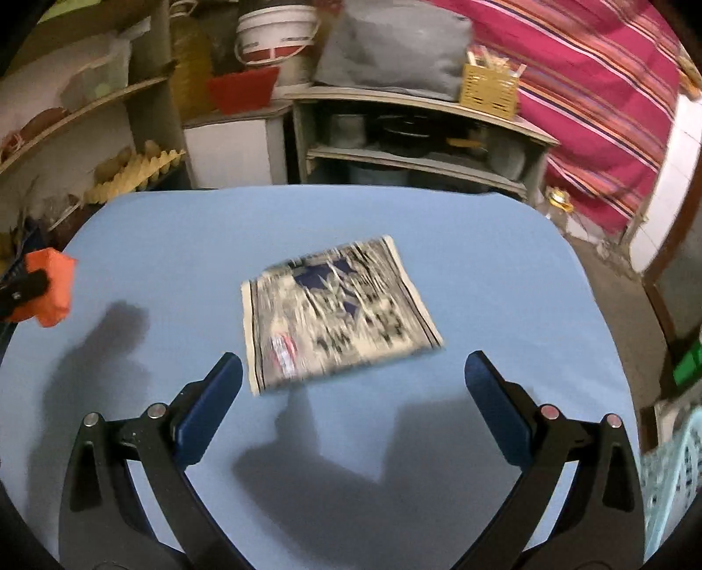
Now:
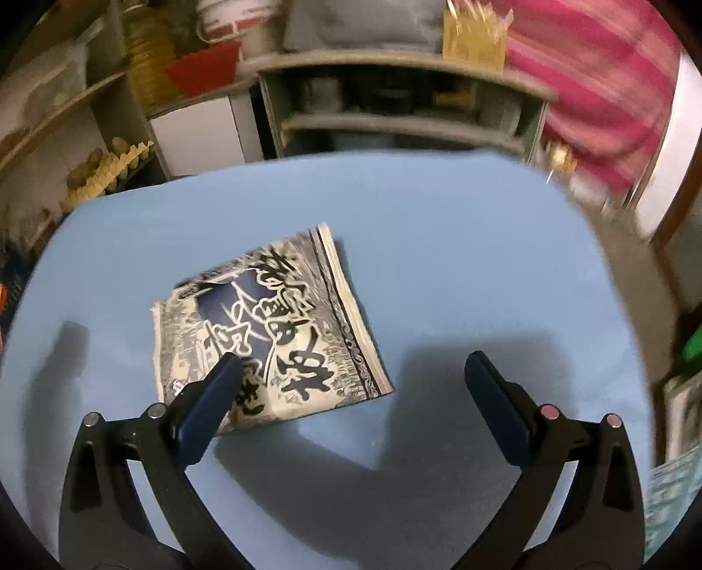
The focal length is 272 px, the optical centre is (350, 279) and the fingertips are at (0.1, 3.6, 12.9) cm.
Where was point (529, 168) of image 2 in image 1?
[527, 207]
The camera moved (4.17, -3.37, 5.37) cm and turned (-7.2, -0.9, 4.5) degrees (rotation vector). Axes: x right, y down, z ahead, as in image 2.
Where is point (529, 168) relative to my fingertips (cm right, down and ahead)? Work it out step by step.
Match in image 1: (527, 207)
Lens distortion: too large to triangulate
Depth ≈ 22.4 cm
Right of the camera ≈ 19.1 cm
Down from the camera ≈ -11.9 cm
From the fingertips = (right, down, depth) - fingertips = (19.1, -11.9, 22.4) - (0.1, 3.6, 12.9) = (19.0, -15.5, 9.5) cm
Between the fingers? no
